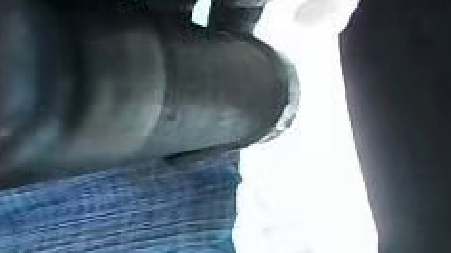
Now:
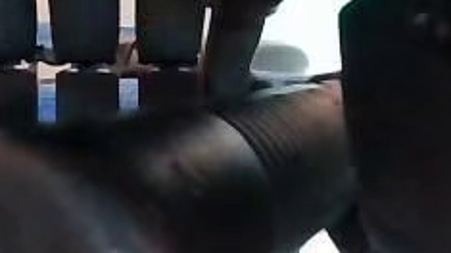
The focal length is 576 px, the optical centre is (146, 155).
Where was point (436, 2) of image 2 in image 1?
on the gripper
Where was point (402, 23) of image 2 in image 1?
on the gripper
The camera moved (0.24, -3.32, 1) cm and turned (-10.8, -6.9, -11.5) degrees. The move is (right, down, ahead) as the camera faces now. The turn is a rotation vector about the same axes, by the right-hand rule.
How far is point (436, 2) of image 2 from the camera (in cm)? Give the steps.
Same point in image 1: it moves with the camera, so can't triangulate
Depth ≈ 5.5 cm
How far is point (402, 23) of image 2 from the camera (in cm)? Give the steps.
Same point in image 1: it moves with the camera, so can't triangulate
Depth ≈ 5.8 cm
